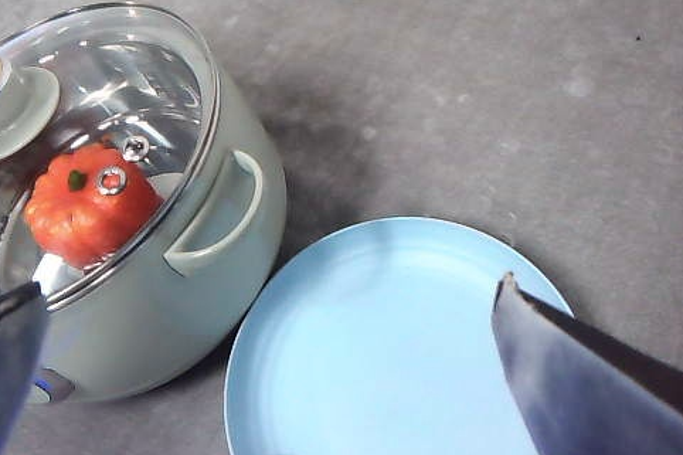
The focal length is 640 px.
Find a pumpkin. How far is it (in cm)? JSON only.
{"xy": [81, 217], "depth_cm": 39.2}
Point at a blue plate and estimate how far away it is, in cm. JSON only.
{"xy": [367, 377], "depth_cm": 37.6}
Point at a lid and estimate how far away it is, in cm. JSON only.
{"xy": [99, 77], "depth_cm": 46.7}
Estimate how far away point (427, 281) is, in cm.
39.5
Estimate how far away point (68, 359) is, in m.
0.344
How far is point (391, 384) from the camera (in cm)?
36.8
